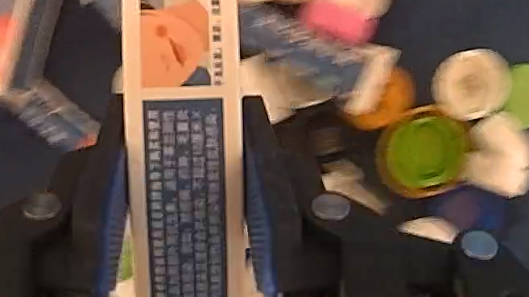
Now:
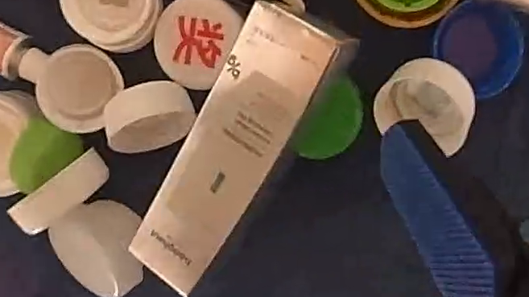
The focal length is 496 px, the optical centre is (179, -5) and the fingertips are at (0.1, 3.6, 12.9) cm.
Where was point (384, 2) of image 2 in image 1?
[399, 179]
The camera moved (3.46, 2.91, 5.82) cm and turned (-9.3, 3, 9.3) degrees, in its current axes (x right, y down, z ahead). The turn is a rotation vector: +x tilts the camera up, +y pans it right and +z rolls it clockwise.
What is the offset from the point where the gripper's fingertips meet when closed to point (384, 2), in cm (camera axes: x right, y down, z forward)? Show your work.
In image 1: (399, 179)
Lens distortion: too large to triangulate
Estimated depth ≈ 13.8 cm
Right of the camera ≈ 6.1 cm
Down from the camera ≈ 0.2 cm
From the fingertips = (right, down, depth) − fingertips = (6.1, 0.2, 13.8) − (0.1, 3.6, 12.9) = (6.0, -3.4, 0.9) cm
Would the fingertips close on that exact spot? no
